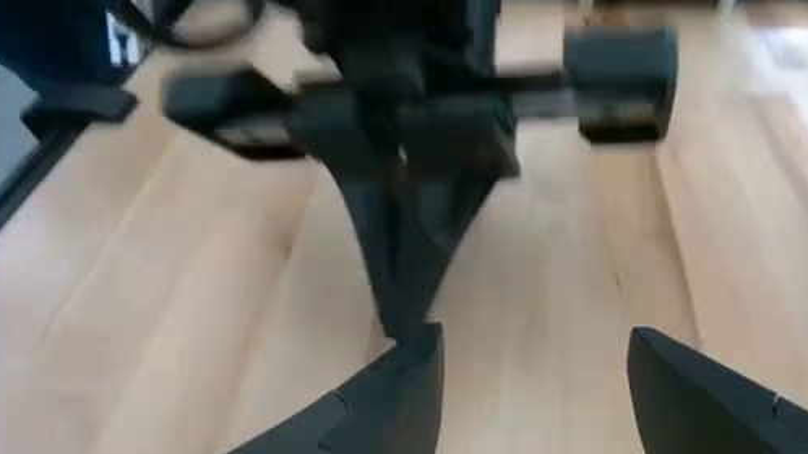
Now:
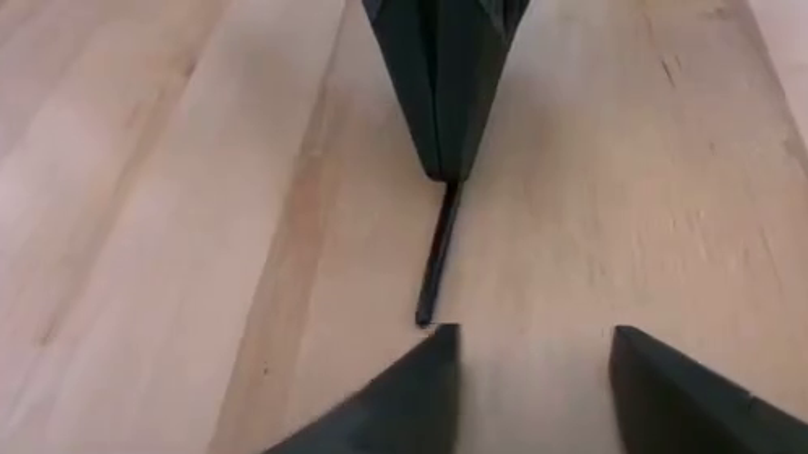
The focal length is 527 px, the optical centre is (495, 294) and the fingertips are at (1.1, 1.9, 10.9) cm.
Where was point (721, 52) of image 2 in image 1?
[653, 271]
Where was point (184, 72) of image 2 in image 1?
[282, 250]
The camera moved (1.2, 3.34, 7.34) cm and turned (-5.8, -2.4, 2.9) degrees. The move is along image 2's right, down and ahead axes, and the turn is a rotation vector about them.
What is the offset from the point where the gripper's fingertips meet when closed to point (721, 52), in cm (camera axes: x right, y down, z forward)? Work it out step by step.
Match in image 1: (653, 271)
Lens distortion: small
Without the rotation = (653, 271) rotated by (5.8, 2.4, -2.9) degrees = (676, 208)
Disparity in y = 208 − 52 = 156 px
Pixels from centre = 208 − 294 = -86 px
Depth = (focal length × move down − pixels from centre × move ahead) / disparity = (527 × 3.34 − (-86) × 7.34) / 156 = (1760.18 − (-631.24)) / 156 = 2391.42 / 156 = 15.3 cm
Right of the camera = (x − centre x) × depth / focal length = (721 − 495) × 15.3 / 527 = 6.6 cm
Down from the camera = (y − centre y) × depth / focal length = (52 − 294) × 15.3 / 527 = -7.0 cm
Offset = (right, down, depth) − fingertips = (6.6, -7.0, 15.3) − (1.1, 1.9, 10.9) = (5.5, -8.9, 4.4) cm
Between the fingers? no
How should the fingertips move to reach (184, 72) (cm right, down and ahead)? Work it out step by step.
Match in image 1: (282, 250)
Lens distortion: small
Without the rotation = (282, 250) rotated by (5.8, 2.4, -2.9) degrees = (302, 207)
Disparity in y = 207 − 72 = 135 px
Pixels from centre = 207 − 294 = -87 px
Depth = (focal length × move down − pixels from centre × move ahead) / disparity = (527 × 3.34 − (-87) × 7.34) / 135 = (1760.18 − (-638.58)) / 135 = 2398.76 / 135 = 17.8 cm
Right of the camera ≈ -10.7 cm
Down from the camera ≈ -7.6 cm
Offset = (right, down, depth) − fingertips = (-10.7, -7.6, 17.8) − (1.1, 1.9, 10.9) = (-11.8, -9.5, 6.9) cm
Between the fingers? no
